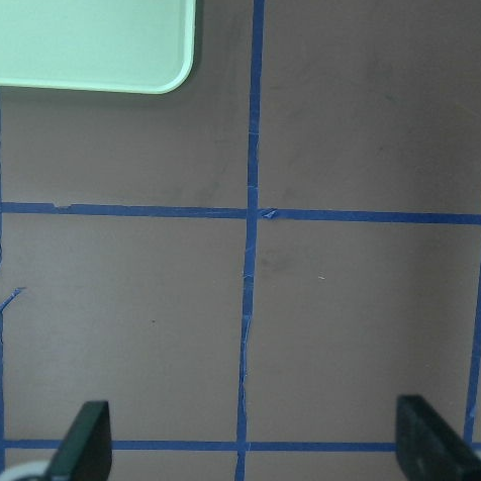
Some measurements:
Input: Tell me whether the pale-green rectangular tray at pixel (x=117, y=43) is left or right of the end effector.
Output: left
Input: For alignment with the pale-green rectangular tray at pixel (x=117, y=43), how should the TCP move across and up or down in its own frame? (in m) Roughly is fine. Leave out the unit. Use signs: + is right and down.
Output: [-0.10, -0.21]
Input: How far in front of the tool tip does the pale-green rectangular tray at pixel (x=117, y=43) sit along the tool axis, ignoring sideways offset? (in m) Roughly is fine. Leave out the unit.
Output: 0.29
